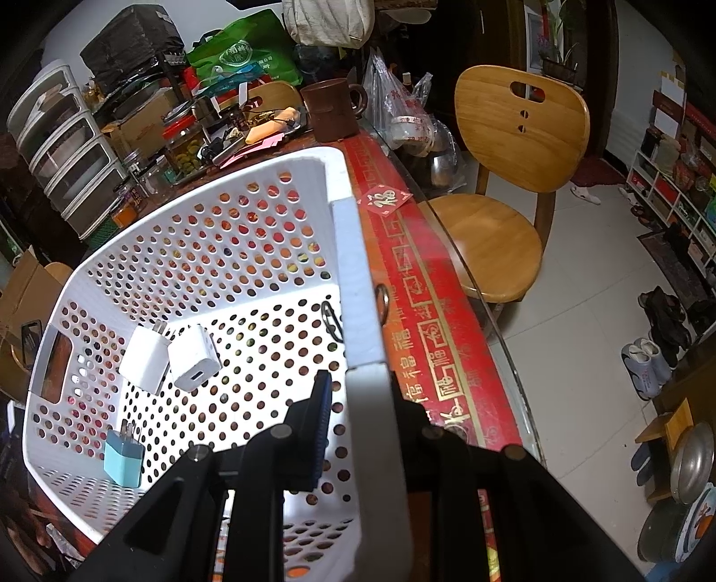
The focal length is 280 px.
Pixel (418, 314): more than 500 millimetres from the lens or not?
No
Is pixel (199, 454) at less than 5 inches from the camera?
Yes
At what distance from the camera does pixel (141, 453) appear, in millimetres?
The camera is 173 millimetres from pixel (141, 453).
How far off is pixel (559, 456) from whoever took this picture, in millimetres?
It's about 646 millimetres away.
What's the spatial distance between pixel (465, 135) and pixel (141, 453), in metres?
Estimated: 0.992 metres.
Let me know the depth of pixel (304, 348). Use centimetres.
About 21.0 centimetres from the camera.
